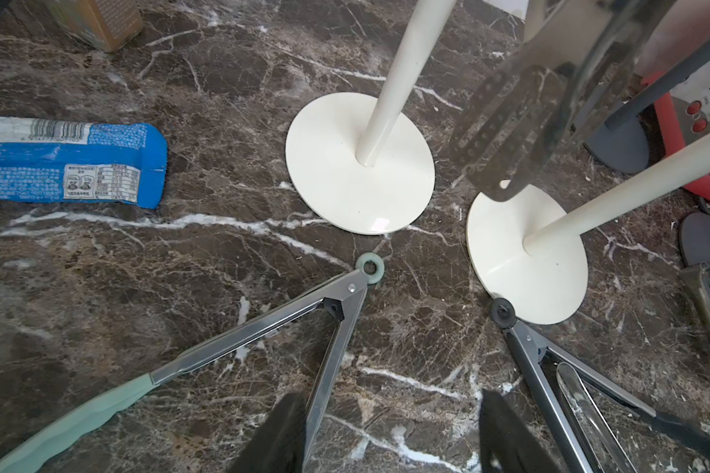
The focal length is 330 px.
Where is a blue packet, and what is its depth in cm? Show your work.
Pixel: (80, 151)
Edge pixels: (46, 201), (48, 120)
Size in the image = √((48 - 46)² + (201 - 120)²) = 81 px
True size ≈ 5.2 cm
Distance = focal length × true size / size in the image = 330 × 5.2 / 81 = 21.2 cm
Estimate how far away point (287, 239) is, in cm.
25.2
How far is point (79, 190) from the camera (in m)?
0.209
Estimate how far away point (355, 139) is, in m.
0.302
